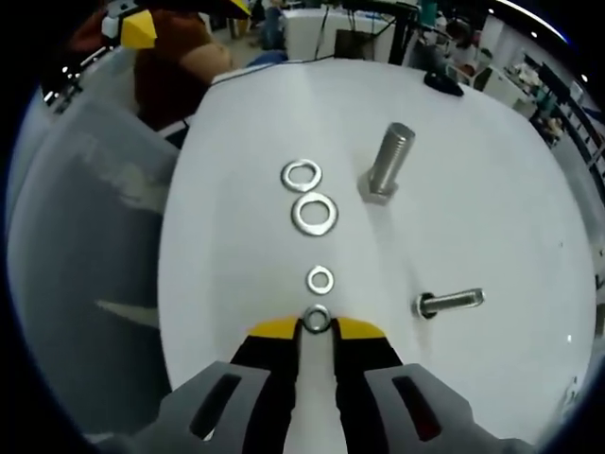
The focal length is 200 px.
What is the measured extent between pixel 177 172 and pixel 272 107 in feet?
0.46

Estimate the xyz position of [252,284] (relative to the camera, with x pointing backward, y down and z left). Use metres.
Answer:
(-0.133, 0.037, 0.039)

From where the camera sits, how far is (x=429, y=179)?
0.553 ft

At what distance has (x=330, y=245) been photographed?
0.14 meters

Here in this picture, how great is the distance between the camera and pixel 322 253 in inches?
5.58

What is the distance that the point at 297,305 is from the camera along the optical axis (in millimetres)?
128

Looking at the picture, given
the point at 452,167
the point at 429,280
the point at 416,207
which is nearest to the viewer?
the point at 429,280

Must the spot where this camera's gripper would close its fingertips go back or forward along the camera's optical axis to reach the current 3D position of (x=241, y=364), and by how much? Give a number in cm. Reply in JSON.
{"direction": "back", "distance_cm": 6.4}

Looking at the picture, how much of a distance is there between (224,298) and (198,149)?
6.60 inches

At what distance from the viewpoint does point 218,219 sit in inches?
6.08

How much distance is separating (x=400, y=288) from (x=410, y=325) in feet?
0.10

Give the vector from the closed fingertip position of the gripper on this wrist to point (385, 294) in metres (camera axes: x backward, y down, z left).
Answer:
(-0.003, -0.017, -0.049)

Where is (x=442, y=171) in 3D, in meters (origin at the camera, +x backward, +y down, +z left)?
(-0.174, -0.064, -0.144)

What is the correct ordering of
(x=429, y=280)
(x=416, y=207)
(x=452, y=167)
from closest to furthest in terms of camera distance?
(x=429, y=280) < (x=416, y=207) < (x=452, y=167)

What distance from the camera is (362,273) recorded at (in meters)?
0.14

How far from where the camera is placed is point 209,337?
0.384 feet

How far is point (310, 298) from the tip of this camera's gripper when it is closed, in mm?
17

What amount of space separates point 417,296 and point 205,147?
252 millimetres

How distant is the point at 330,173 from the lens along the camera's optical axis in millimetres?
170

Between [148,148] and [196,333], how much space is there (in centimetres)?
20.3

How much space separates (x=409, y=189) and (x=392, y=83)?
0.25 meters

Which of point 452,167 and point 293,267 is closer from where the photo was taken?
point 293,267

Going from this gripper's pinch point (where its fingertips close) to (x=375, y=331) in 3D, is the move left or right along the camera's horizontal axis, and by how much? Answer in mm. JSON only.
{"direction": "right", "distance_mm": 28}

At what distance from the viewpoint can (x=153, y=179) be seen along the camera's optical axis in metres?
0.18

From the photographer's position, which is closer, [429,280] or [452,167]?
[429,280]

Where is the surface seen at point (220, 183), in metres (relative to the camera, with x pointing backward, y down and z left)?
(-0.169, -0.044, 0.081)

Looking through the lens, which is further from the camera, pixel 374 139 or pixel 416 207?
pixel 374 139
